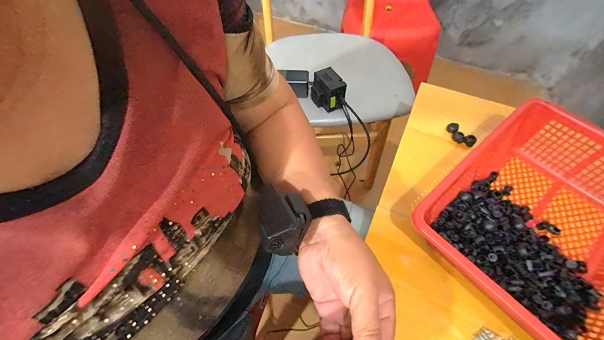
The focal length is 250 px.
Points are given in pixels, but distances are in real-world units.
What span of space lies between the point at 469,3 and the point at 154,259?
4.820 feet

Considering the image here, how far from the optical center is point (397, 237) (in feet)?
1.130

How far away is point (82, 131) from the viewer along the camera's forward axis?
14.6cm

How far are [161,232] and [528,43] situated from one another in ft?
5.263

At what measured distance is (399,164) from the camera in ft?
1.331

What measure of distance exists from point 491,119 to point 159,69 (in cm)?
51.3

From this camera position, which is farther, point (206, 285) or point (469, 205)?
point (469, 205)

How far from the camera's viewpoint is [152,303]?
0.207 meters

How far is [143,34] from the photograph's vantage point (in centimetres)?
15.2

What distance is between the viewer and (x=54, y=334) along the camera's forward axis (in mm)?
157

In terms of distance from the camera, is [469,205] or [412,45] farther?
[412,45]

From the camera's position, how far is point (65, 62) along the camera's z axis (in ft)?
0.443

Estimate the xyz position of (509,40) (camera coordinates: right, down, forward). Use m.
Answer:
(0.958, -0.599, 1.171)

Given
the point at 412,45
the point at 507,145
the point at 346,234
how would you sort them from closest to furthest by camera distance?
the point at 346,234, the point at 507,145, the point at 412,45

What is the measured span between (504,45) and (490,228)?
1.323 meters

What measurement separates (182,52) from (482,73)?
59.51 inches

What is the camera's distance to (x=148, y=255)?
0.187 m

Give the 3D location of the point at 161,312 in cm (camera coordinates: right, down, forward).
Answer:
(-11.7, 11.8, 21.1)

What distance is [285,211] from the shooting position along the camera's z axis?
22.3 centimetres

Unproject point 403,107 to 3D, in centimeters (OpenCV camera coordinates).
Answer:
(25.0, -15.5, 62.7)

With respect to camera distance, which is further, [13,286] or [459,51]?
[459,51]

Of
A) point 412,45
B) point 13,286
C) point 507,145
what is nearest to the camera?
point 13,286

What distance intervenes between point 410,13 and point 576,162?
0.904m
